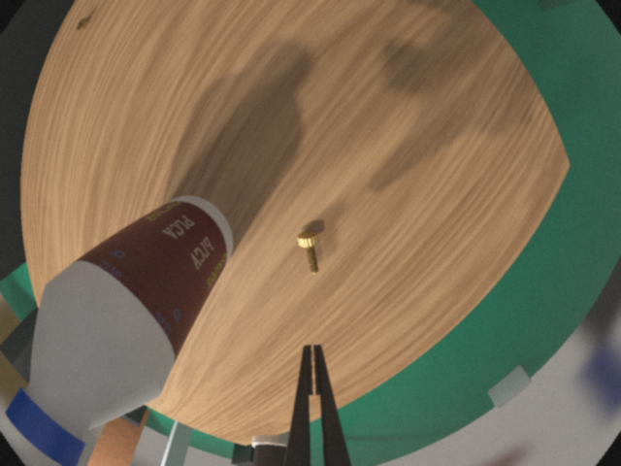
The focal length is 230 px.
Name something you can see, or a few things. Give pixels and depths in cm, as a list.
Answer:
- bottle [118,323]: 5.0 cm
- bolt [310,242]: 14.8 cm

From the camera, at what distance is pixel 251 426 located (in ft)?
1.009

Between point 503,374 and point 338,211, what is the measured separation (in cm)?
289.2

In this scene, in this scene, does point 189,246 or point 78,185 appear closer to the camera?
point 189,246

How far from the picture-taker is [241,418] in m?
0.292

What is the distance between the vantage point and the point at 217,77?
11.7 cm

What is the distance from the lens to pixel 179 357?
0.726ft

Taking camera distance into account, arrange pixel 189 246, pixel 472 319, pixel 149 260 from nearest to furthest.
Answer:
pixel 149 260 < pixel 189 246 < pixel 472 319

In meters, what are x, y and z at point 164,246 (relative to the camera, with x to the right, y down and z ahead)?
(-0.067, 0.006, 0.090)

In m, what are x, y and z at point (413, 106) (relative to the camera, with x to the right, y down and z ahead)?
(0.070, -0.085, 0.127)

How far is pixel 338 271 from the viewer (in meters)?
0.174

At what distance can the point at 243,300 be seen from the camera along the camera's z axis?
18.3cm

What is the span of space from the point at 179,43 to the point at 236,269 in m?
0.180

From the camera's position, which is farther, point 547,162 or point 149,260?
point 547,162

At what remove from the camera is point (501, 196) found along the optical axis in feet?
0.496

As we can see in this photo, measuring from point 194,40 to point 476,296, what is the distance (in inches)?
13.36

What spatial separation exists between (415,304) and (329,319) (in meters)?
0.082

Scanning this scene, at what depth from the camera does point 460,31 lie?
9.9 cm
